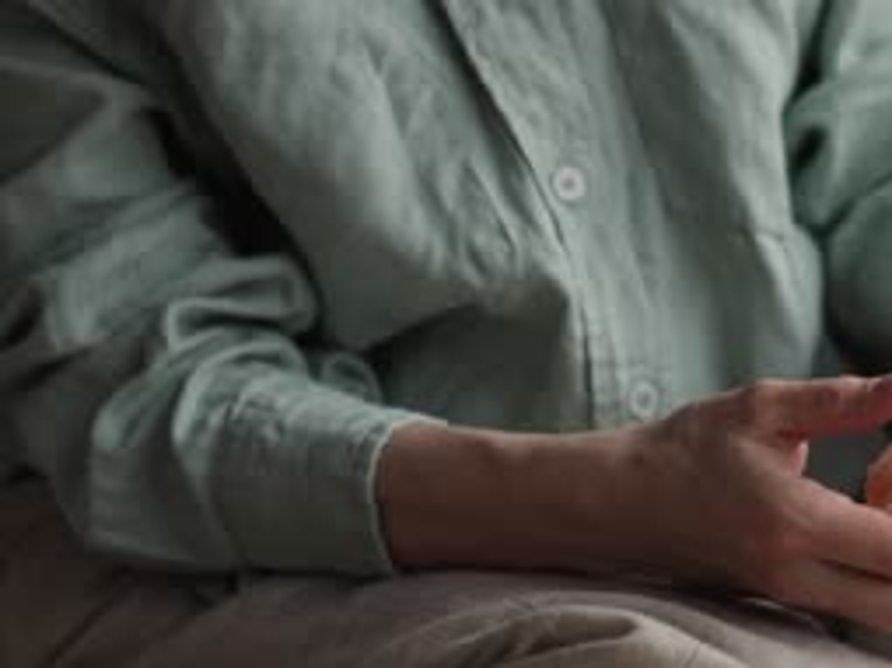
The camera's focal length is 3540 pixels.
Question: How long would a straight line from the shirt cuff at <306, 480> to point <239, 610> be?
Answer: 0.06m.

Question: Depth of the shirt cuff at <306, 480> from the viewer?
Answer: 1.37m.

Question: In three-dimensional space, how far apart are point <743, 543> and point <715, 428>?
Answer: 0.04m.

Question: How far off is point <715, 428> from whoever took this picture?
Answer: 1.31m.

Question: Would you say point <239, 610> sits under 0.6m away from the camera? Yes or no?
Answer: No.

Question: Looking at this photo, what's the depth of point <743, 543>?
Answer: 1.30m.

